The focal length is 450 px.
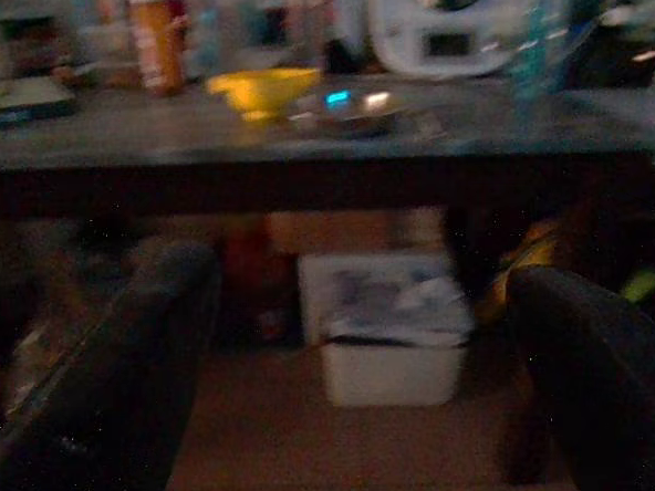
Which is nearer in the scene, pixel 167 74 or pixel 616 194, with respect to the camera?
pixel 616 194

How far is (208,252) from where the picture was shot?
0.094 metres

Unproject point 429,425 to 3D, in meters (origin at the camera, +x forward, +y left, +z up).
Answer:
(0.974, -0.224, -0.393)

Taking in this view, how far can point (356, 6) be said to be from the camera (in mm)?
951

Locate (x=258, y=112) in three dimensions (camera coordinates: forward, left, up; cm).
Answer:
(58.2, 9.0, 17.3)

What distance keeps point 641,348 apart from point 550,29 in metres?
0.720

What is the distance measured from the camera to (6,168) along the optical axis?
19.33 inches

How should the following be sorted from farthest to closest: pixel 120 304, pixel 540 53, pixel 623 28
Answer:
pixel 623 28
pixel 540 53
pixel 120 304

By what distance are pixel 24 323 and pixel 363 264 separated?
87.3 cm

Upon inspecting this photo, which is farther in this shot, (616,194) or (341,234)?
(341,234)

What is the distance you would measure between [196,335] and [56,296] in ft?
3.626

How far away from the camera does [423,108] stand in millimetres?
631

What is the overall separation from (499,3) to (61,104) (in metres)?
0.768

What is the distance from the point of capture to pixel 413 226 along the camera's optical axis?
1.071 metres

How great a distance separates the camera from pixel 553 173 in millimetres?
496

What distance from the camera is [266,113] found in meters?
0.584

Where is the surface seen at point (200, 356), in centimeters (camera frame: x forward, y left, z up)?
(9.0, 2.5, -2.2)

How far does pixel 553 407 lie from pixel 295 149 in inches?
17.02

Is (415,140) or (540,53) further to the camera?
(540,53)

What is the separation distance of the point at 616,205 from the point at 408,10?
1.756ft

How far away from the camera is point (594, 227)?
1.798ft

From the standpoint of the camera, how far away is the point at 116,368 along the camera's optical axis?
6.2 centimetres

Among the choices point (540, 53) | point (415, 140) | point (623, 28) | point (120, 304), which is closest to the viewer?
point (120, 304)
